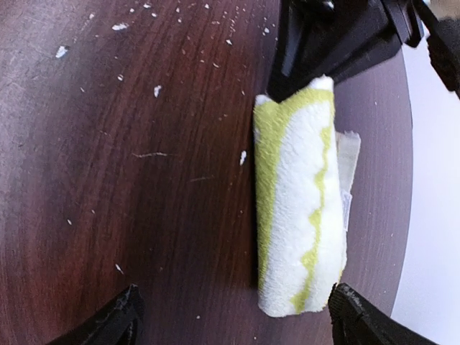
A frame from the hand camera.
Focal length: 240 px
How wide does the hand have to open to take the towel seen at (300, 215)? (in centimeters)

My estimate is 4.7 centimeters.

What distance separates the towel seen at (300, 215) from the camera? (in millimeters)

That's 121 millimeters.

